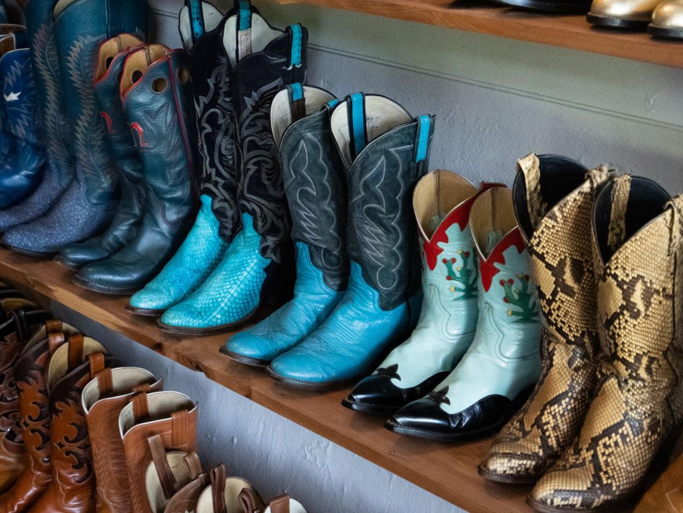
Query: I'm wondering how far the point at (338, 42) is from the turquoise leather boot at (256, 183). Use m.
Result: 0.22 m
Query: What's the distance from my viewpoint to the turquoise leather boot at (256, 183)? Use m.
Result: 1.52 m
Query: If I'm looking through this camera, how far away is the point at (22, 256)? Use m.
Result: 1.73 m
